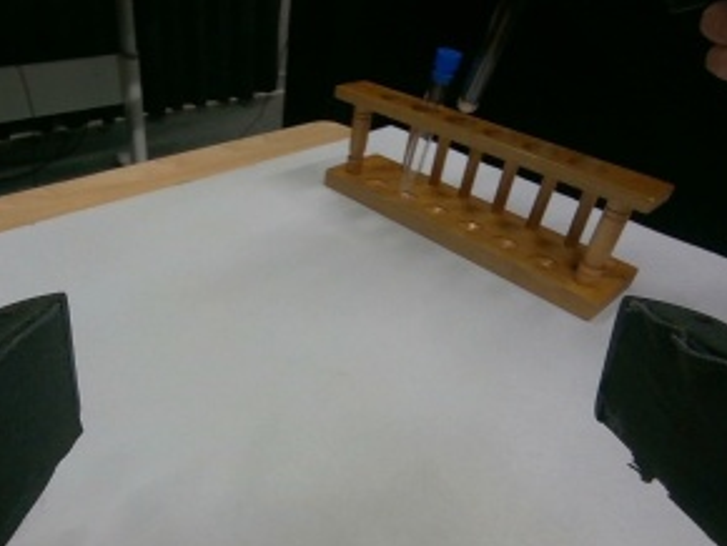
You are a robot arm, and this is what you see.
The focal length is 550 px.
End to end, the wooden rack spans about 8 inches.
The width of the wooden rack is 4 inches.
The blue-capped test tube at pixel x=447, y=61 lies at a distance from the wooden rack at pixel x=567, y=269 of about 6 inches.
